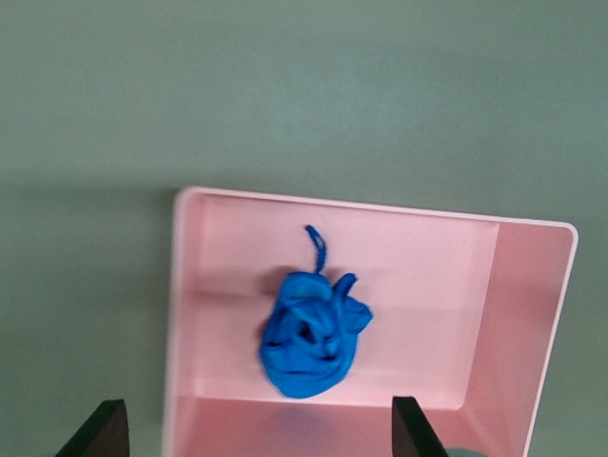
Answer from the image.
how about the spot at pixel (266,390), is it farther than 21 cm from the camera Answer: Yes
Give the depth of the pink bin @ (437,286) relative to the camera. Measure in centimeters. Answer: Around 47.0 cm
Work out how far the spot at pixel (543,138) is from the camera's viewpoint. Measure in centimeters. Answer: Around 45.0 cm
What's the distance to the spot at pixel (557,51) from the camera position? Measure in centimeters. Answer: Around 43.6 cm
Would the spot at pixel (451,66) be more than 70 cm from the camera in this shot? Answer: No
